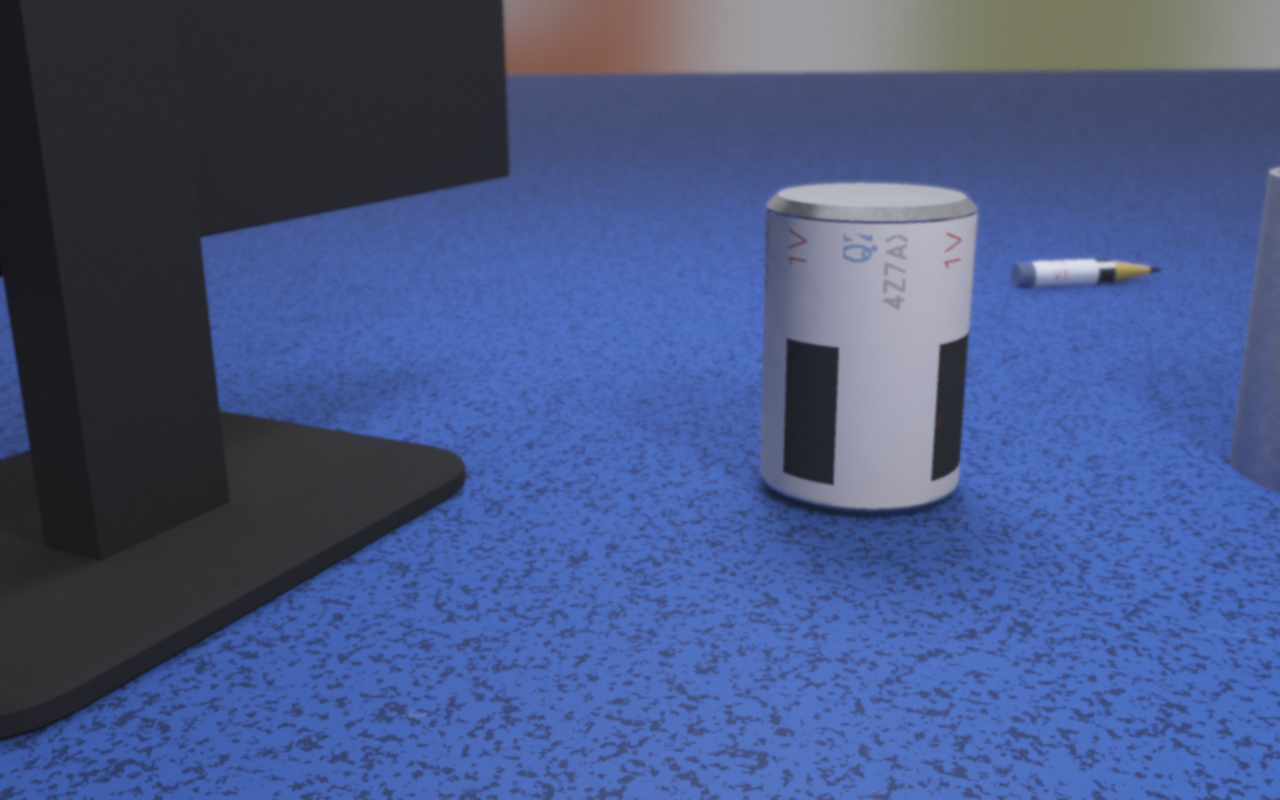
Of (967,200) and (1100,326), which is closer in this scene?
(967,200)

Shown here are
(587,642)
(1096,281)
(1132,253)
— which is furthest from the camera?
(1132,253)

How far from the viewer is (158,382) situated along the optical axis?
0.396 m

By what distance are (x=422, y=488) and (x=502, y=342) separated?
0.835 feet

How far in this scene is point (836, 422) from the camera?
428 mm

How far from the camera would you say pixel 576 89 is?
359.3 centimetres

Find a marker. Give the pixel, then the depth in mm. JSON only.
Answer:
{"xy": [1074, 273], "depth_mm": 816}

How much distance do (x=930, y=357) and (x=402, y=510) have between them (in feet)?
0.623

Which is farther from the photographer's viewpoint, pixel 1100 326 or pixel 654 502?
pixel 1100 326

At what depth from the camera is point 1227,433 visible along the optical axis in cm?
52.6

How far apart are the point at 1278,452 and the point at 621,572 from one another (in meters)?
0.252

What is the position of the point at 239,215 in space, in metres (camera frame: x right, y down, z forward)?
(-0.147, -0.068, 0.455)

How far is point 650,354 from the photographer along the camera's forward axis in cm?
66.2

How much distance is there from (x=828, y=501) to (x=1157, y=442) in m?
0.170

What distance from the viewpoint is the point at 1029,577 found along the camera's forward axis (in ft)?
1.281

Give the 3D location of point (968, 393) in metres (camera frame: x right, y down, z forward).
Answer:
(0.156, -0.003, 0.587)

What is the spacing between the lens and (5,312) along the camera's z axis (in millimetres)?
774

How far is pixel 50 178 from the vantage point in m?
0.351
